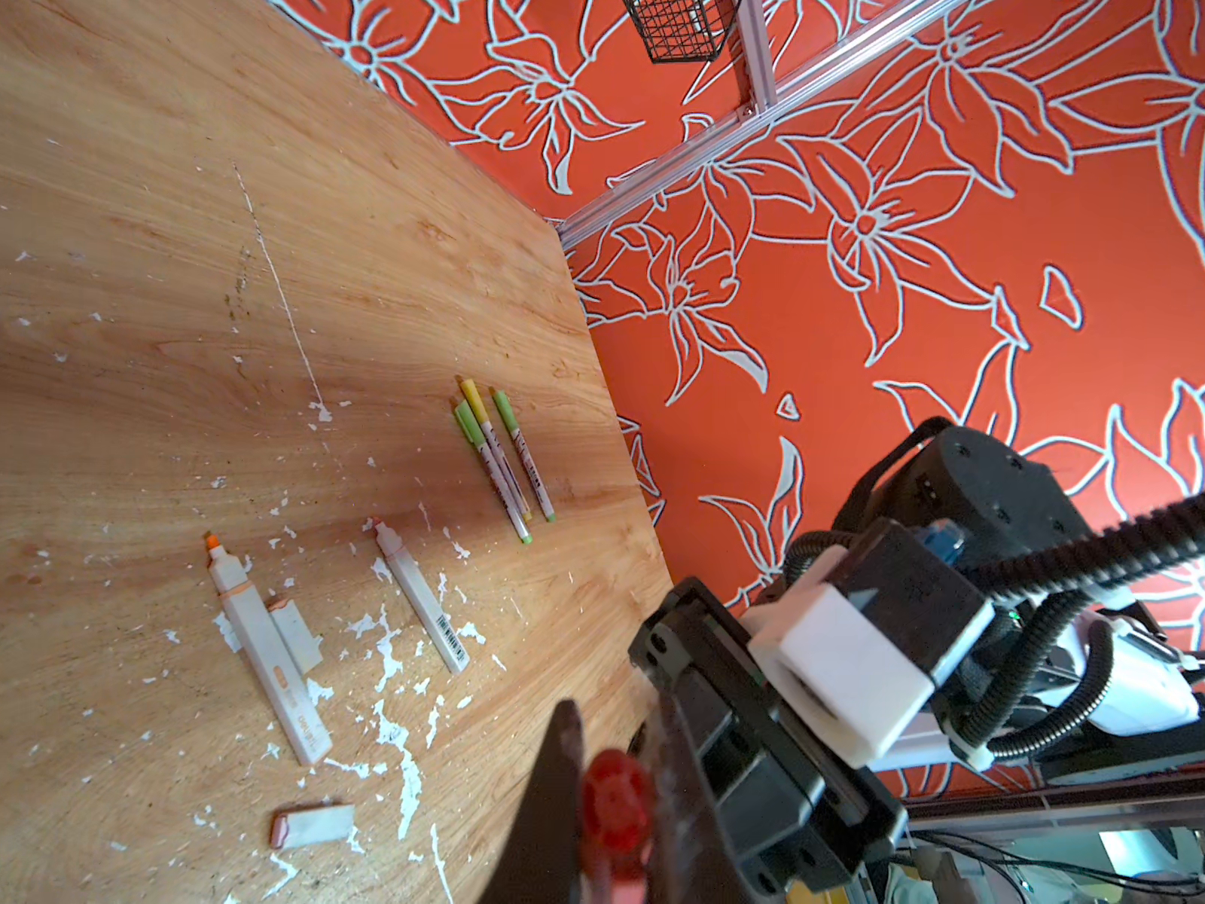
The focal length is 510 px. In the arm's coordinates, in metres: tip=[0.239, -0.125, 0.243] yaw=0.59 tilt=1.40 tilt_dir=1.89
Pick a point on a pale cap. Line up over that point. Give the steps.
Pale cap: at (296, 637)
Going straight down, the gripper lands at: (50, 859)
Gap right in the picture ≈ 0.048 m
Gap up in the picture ≈ 0.093 m
Picture right, in the arm's axes = (cos(yaw), sin(yaw)) = (cos(0.59), sin(0.59)) = (0.831, 0.556)
Picture up, in the arm's axes = (-sin(yaw), cos(yaw)) = (-0.556, 0.831)
Move = gap right * picture right + gap up * picture up = 0.048 * (0.831, 0.556) + 0.093 * (-0.556, 0.831) = (-0.012, 0.104) m
Target = tip + move = (0.239, -0.125) + (-0.012, 0.104) = (0.227, -0.021) m
Length of the move = sqrt((-0.012)^2 + 0.104^2) = 0.105 m
Lined up to begin with (within 0.02 m)? 0.105 >= 0.02, so no
